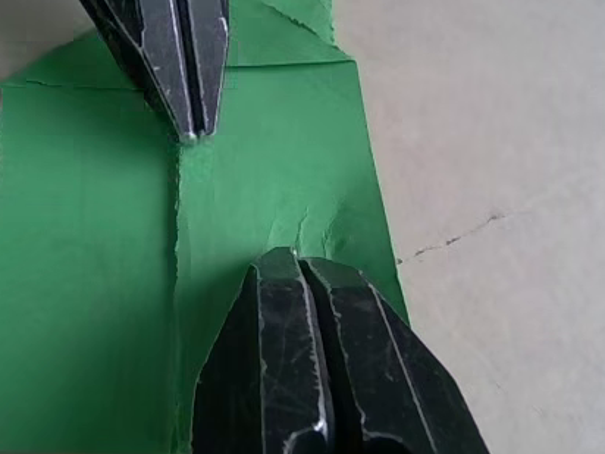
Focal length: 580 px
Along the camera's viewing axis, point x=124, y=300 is 10 cm out.
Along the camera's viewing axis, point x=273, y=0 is 13 cm out.
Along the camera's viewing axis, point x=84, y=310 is 10 cm out.
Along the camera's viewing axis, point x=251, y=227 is 11 cm out.
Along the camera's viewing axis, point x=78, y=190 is 11 cm out.
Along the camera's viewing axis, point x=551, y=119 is 13 cm out.
